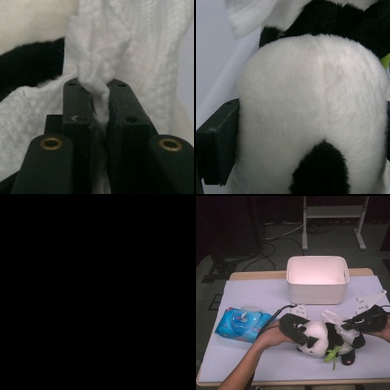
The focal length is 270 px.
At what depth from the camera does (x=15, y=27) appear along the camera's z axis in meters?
0.147

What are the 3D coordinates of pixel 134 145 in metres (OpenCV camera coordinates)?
(0.010, 0.013, 0.079)

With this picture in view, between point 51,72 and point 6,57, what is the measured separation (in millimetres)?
29

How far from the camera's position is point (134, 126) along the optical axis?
7.8cm

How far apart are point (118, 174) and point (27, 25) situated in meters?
0.100

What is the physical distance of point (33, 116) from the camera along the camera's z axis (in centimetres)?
11.1

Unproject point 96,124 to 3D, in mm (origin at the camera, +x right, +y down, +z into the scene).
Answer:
(0, 9, 96)

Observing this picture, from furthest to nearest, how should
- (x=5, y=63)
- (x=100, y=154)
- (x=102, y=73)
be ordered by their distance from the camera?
(x=5, y=63) > (x=102, y=73) > (x=100, y=154)

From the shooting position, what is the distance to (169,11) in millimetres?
146

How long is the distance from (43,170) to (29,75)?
7.7 centimetres

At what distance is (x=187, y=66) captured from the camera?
0.291 metres

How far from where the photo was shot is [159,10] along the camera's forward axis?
0.496ft

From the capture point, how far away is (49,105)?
0.379 feet

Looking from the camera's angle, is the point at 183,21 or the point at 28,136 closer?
the point at 28,136

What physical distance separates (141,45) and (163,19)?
20mm

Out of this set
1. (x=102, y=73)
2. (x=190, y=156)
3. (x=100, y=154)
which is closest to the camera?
(x=190, y=156)

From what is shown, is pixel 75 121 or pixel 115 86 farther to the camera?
pixel 115 86

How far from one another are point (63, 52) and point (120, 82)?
0.120 feet

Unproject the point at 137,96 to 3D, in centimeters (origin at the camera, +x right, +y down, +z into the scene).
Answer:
(1.9, 0.0, 13.4)

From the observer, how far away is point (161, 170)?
0.064m

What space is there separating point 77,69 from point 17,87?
34 millimetres

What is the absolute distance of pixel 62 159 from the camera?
0.066 m

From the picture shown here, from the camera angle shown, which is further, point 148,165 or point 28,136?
point 28,136
